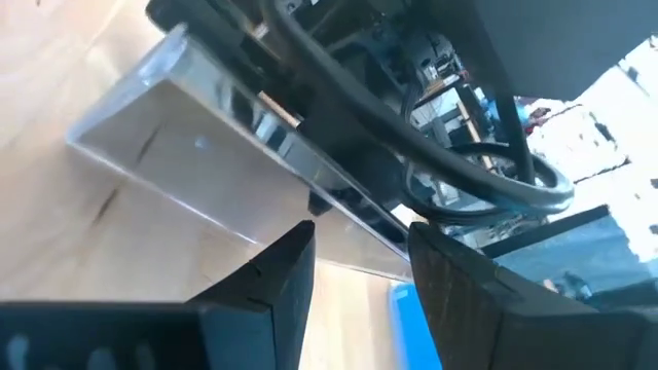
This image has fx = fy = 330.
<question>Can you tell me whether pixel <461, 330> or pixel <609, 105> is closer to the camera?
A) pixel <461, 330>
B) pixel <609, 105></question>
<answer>A</answer>
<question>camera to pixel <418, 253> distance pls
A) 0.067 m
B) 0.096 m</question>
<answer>B</answer>
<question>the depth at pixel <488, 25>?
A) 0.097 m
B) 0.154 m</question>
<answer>A</answer>
